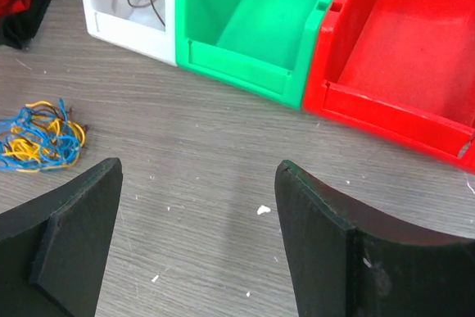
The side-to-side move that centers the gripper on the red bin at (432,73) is 7.1 inches to the right.
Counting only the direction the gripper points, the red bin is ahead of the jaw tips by 4.8 inches.
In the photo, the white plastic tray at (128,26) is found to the left of the gripper.
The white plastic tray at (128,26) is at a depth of 13.4 inches.
